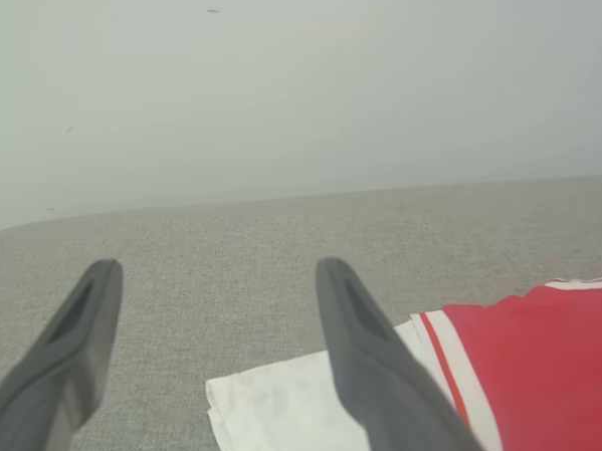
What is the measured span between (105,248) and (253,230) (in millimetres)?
131

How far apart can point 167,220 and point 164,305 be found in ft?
0.477

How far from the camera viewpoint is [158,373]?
0.270 meters

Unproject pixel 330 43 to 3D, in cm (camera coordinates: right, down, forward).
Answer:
(3.1, -20.9, 58.0)

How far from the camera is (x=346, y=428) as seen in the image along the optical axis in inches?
8.91

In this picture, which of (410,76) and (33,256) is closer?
(33,256)

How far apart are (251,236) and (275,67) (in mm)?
270

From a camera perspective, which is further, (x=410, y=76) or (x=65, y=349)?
(x=410, y=76)

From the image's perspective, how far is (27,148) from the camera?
0.630 m

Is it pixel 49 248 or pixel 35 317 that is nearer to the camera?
pixel 35 317

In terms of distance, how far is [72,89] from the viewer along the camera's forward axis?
1.949 ft

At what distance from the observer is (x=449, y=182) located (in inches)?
26.16

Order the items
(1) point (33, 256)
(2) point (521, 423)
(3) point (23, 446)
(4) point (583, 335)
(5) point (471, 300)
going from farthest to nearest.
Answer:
1. (1) point (33, 256)
2. (5) point (471, 300)
3. (4) point (583, 335)
4. (2) point (521, 423)
5. (3) point (23, 446)

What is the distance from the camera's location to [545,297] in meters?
0.298

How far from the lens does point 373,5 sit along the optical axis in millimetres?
563

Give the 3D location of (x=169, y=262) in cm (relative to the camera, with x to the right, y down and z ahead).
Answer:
(-10.5, 2.9, 37.8)

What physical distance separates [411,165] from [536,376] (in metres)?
0.438

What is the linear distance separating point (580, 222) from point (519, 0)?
0.985ft

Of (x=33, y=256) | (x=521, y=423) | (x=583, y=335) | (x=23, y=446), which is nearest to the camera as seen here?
(x=23, y=446)

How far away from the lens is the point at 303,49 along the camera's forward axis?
0.582 m

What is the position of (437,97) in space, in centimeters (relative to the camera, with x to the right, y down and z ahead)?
(15.9, -15.2, 61.4)

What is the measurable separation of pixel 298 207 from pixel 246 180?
8.68 inches

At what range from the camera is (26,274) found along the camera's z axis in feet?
1.259
